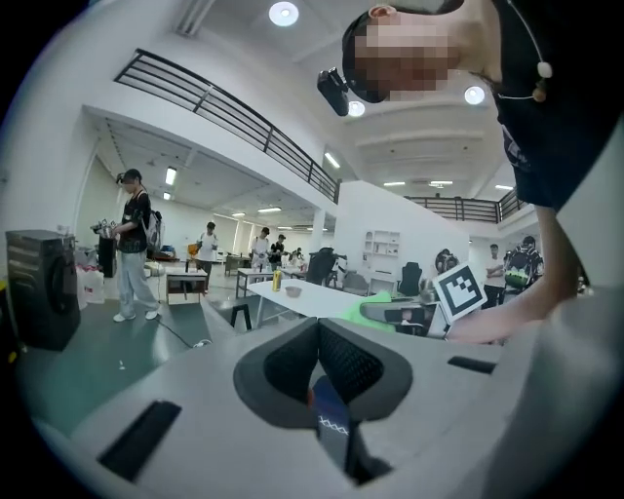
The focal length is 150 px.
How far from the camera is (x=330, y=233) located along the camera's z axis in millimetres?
6082

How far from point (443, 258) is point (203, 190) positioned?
21.578ft

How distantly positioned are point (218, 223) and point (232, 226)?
59.1 cm

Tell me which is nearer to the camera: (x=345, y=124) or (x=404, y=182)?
(x=345, y=124)

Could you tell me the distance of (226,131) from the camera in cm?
169.8

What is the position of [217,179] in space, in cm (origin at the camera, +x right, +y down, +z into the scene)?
(-229.1, -161.8, 299.0)

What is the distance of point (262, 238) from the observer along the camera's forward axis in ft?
10.294

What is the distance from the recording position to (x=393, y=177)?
20.592 ft

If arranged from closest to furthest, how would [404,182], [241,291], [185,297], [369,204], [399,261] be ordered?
[185,297]
[241,291]
[399,261]
[369,204]
[404,182]

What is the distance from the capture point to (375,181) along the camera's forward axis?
6.885m

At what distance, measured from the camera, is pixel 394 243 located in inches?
135.64

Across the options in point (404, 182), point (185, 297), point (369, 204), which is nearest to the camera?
point (185, 297)

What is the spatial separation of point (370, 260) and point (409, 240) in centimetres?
111.6

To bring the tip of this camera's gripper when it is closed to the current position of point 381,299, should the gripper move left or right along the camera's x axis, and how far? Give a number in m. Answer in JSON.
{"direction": "right", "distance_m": 0.117}

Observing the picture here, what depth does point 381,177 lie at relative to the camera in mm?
6563

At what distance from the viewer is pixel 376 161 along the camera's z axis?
18.386 ft

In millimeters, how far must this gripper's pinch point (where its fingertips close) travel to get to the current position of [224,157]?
2605

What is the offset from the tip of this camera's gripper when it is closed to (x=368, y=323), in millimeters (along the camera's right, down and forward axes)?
(88, 80, 123)

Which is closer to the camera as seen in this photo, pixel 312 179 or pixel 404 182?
pixel 312 179

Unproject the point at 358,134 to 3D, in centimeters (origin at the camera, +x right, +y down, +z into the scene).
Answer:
(166.3, -417.9, 457.2)

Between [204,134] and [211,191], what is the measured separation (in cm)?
265.4

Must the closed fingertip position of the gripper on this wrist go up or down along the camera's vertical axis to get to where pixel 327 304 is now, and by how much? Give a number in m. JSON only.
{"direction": "down", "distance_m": 0.294}

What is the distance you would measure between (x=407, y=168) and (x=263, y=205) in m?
6.152

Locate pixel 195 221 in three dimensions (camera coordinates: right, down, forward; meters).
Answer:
(-4.586, -0.989, 4.788)

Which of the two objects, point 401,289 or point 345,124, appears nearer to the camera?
point 401,289

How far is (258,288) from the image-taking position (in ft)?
3.063

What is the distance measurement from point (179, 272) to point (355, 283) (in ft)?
8.489
